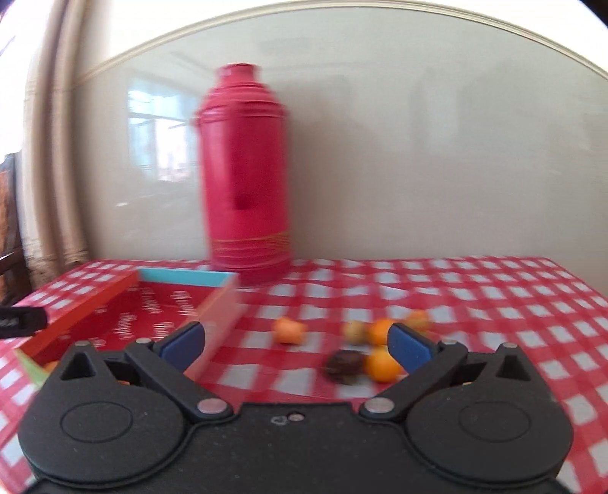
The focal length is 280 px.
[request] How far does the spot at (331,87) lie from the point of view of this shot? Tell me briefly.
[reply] The camera is 455 millimetres from the spot at (331,87).
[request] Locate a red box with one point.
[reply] (224,304)
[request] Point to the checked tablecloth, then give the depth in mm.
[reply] (494,304), 319 millimetres
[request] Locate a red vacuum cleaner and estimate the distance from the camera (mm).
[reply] No red vacuum cleaner in view, so I can't say.
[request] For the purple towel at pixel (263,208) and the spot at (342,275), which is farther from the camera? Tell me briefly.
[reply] I can't find the purple towel in this picture.
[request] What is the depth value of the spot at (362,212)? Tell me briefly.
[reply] Roughly 520 millimetres from the viewpoint.
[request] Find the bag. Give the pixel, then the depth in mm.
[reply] I don't see any bag in this image.
